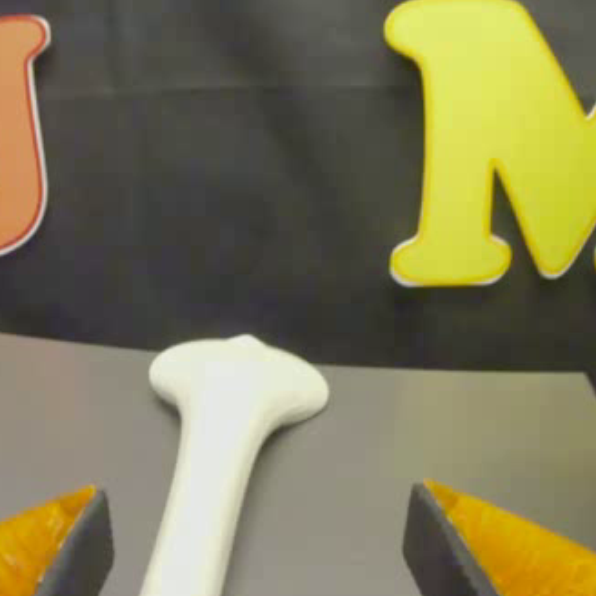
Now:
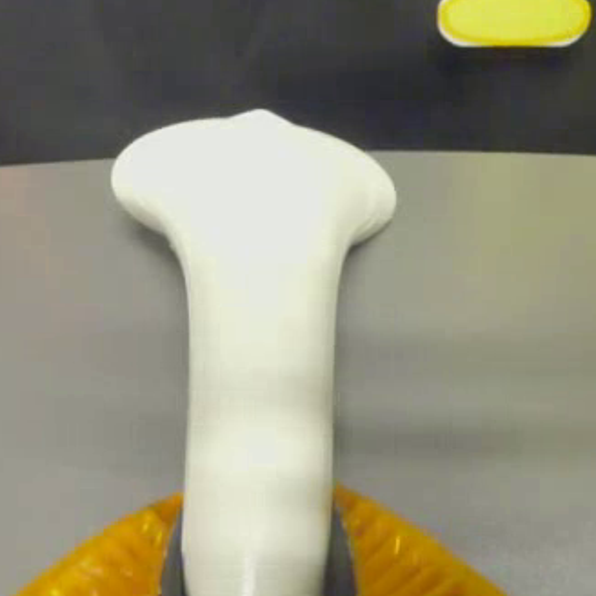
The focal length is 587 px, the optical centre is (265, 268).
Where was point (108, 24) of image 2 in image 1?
[149, 243]
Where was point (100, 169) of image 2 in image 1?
[137, 363]
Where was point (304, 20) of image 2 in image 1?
[291, 257]
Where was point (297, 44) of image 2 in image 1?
[284, 274]
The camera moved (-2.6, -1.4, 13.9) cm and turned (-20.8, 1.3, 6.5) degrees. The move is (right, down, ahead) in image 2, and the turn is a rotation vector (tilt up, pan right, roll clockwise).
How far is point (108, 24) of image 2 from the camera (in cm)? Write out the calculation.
In image 1: (149, 243)
Lens distortion: too large to triangulate
Depth ≈ 34.9 cm
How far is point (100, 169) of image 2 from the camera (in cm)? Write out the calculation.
In image 1: (137, 363)
Lens distortion: too large to triangulate
Depth ≈ 26.4 cm
